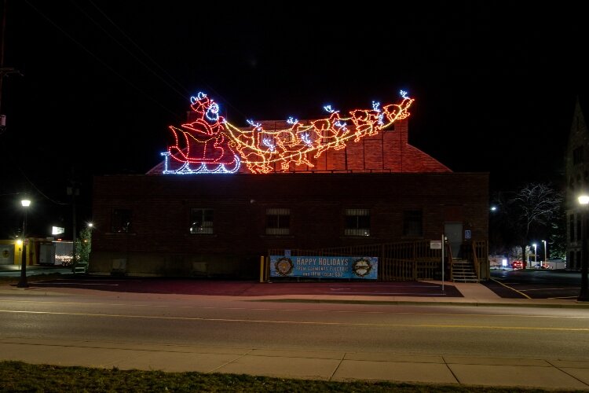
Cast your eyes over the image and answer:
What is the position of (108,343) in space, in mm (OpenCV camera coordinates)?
(-3700, 2918, 11453)

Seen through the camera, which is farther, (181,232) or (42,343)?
(181,232)

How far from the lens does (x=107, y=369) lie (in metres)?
8.61

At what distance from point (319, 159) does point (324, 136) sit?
1.68m

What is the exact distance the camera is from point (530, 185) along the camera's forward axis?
218 ft

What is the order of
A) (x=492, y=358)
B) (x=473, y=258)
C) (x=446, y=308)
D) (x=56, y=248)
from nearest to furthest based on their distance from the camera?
(x=492, y=358) < (x=446, y=308) < (x=473, y=258) < (x=56, y=248)

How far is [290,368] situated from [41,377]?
11.7 feet

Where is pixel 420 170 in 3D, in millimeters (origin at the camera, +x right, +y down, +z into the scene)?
(7988, -1618, 36438)

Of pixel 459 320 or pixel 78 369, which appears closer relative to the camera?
pixel 78 369

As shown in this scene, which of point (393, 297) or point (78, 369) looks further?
point (393, 297)

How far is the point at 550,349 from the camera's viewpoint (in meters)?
11.1

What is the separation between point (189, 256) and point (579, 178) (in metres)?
45.2

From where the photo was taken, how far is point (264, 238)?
33.2m

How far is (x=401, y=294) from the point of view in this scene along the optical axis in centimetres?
2383

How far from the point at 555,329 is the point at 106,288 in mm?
20084

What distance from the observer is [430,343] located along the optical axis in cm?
1170

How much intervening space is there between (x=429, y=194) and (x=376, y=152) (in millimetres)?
6028

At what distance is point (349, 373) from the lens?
28.1 ft

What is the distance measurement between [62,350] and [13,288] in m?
18.8

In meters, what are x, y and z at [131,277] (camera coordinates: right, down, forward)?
(-9.39, 4.68, 33.12)

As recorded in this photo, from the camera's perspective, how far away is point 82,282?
2998 cm

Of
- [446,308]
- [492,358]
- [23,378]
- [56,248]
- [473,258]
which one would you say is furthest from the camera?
[56,248]

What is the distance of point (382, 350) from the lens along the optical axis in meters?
10.8
